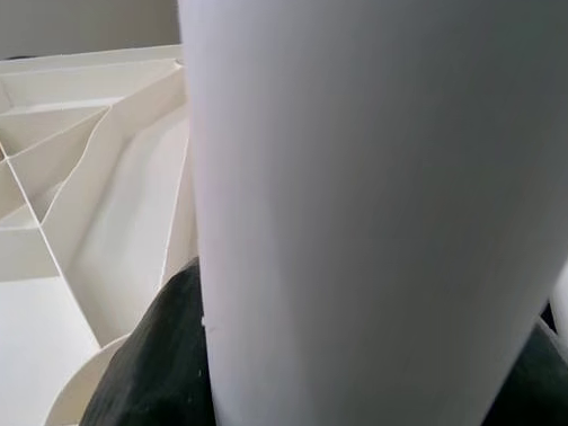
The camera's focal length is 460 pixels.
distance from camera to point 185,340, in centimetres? 6.1cm
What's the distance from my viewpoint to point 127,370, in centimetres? 5.7cm
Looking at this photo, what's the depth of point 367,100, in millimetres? 43mm
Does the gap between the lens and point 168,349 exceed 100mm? Nope
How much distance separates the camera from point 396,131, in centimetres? 4.5cm
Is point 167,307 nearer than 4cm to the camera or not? Nope
